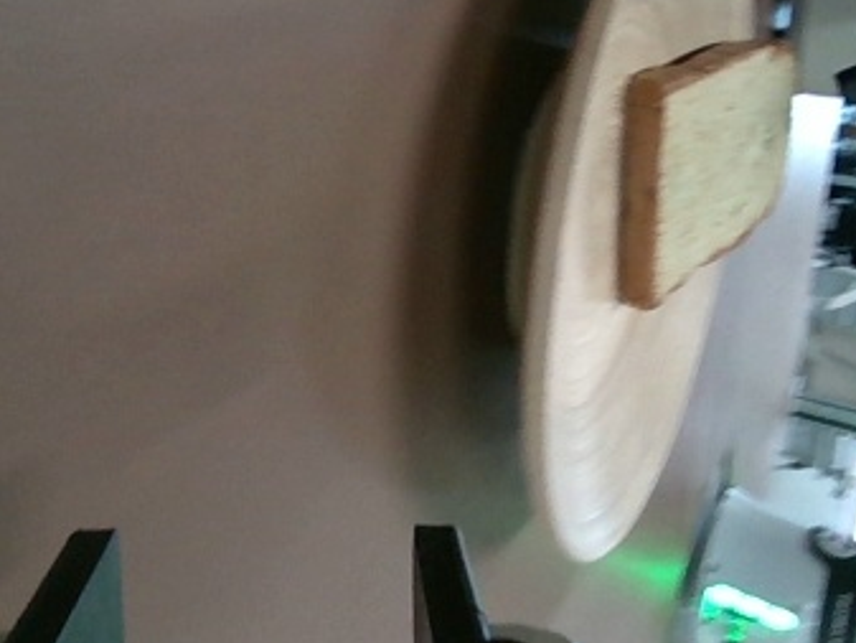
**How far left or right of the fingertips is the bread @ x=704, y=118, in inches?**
6.6 in right

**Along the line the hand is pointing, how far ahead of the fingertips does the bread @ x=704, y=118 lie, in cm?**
approximately 25.6 cm

